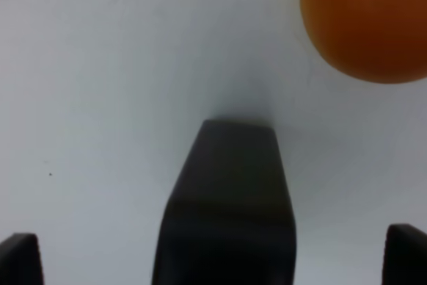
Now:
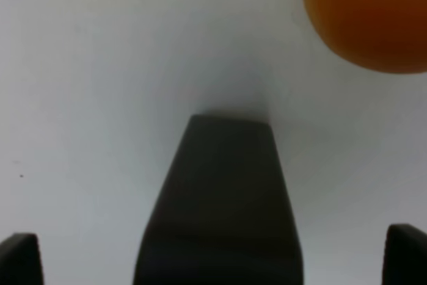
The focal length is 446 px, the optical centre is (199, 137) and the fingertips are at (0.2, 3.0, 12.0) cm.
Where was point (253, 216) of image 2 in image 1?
[255, 194]
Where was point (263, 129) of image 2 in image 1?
[267, 133]
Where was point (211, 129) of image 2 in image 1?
[221, 131]
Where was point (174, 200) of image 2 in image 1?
[189, 183]
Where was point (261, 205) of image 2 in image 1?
[262, 187]
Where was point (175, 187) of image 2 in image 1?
[190, 173]
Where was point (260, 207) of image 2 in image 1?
[261, 189]
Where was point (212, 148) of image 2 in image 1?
[221, 145]
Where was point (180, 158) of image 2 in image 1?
[193, 152]
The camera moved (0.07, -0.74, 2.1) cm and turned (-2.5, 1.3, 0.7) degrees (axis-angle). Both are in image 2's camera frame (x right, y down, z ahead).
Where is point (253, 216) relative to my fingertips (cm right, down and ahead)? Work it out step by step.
Same point in image 1: (255, 194)
Lens distortion: small
Corrected for the turn = (255, 194) rotated by (2.5, -1.3, -0.7) degrees = (245, 174)
Shift in y = 174 - 216 = -42 px
Pixels from centre = 174 - 137 = 37 px
Depth = (focal length * move down - pixels from centre * move ahead) / shift = (446 * (-0.74) - 37 * 2.1) / (-42) = (-330.04 - 77.7) / (-42) = -407.74 / (-42) = 9.7 cm
Right of the camera = (x - centre x) * depth / focal length = (253 - 199) * 9.7 / 446 = 1.2 cm
Down from the camera = (y - centre y) * depth / focal length = (216 - 137) * 9.7 / 446 = 1.7 cm
From the fingertips = (right, down, depth) - fingertips = (1.2, 1.7, 9.7) - (0.2, 3.0, 12.0) = (1.0, -1.3, -2.3) cm
Between the fingers? no
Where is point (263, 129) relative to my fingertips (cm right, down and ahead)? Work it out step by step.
Same point in image 1: (267, 133)
Lens distortion: small
Corrected for the turn = (267, 133) rotated by (2.5, -1.3, -0.7) degrees = (257, 113)
Shift in y = 113 - 129 = -16 px
Pixels from centre = 113 - 137 = -24 px
Depth = (focal length * move down - pixels from centre * move ahead) / shift = (446 * (-0.74) - (-24) * 2.1) / (-16) = (-330.04 - (-50.4)) / (-16) = -279.64 / (-16) = 17.5 cm
Right of the camera = (x - centre x) * depth / focal length = (263 - 199) * 17.5 / 446 = 2.5 cm
Down from the camera = (y - centre y) * depth / focal length = (129 - 137) * 17.5 / 446 = -0.3 cm
From the fingertips = (right, down, depth) - fingertips = (2.5, -0.3, 17.5) - (0.2, 3.0, 12.0) = (2.3, -3.3, 5.5) cm
Between the fingers? no
